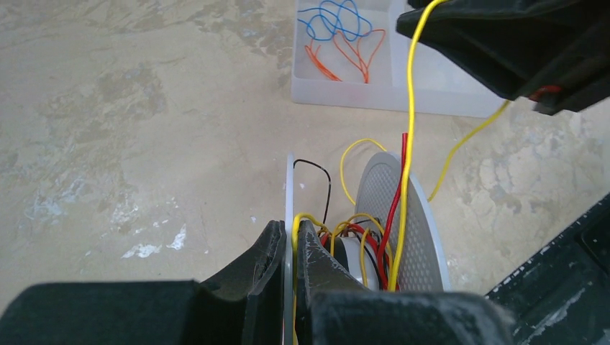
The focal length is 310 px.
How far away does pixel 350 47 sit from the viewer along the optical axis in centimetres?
44.0

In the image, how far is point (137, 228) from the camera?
349mm

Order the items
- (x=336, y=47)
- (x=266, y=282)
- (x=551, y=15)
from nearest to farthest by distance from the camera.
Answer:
(x=266, y=282), (x=551, y=15), (x=336, y=47)

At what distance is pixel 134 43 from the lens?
0.41 m

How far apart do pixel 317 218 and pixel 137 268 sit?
0.685 feet

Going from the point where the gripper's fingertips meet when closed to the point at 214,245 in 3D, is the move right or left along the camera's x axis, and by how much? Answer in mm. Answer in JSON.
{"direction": "left", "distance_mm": 101}

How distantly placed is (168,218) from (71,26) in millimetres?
299

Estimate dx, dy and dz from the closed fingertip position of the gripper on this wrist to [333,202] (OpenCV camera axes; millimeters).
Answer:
(37, 8, 234)

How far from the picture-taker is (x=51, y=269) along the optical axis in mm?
328

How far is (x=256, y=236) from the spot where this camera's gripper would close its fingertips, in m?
0.22

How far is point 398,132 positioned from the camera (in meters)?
0.42

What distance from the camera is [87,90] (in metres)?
0.39

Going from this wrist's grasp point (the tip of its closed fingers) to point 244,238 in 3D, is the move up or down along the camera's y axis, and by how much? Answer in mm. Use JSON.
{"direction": "down", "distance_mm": 48}

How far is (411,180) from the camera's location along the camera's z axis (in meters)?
0.15

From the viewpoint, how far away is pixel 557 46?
0.13 meters

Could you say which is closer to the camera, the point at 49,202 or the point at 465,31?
the point at 465,31

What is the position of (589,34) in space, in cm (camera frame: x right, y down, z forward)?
(10.3, -5.2, 11.3)

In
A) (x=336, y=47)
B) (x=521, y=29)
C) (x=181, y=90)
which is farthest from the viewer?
(x=336, y=47)

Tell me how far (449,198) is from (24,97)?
1.794 ft

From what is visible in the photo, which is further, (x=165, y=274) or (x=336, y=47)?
(x=336, y=47)

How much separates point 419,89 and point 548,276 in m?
0.28

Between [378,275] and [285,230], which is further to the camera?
[378,275]

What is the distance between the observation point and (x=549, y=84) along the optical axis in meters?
0.15

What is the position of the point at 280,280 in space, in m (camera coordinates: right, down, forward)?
(-0.009, 0.031, 0.091)

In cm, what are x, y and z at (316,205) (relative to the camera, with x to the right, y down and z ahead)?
(0.9, 3.7, 37.8)

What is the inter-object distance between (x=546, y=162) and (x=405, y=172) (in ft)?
1.30

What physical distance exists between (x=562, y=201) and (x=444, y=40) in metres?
0.38
